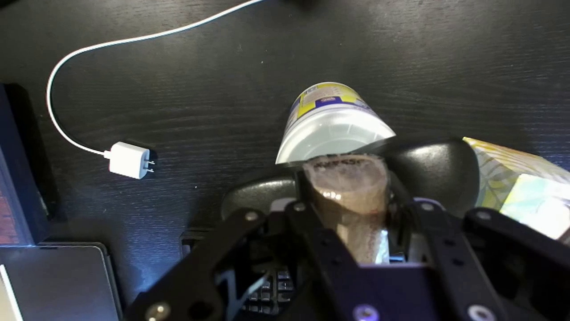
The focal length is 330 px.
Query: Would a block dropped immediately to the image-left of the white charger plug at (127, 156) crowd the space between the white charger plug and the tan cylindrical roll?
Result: no
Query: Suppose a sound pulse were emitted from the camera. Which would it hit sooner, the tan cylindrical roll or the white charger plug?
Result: the tan cylindrical roll
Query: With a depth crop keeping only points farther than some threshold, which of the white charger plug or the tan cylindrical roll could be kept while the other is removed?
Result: the white charger plug
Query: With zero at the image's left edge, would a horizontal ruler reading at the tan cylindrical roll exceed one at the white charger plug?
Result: yes
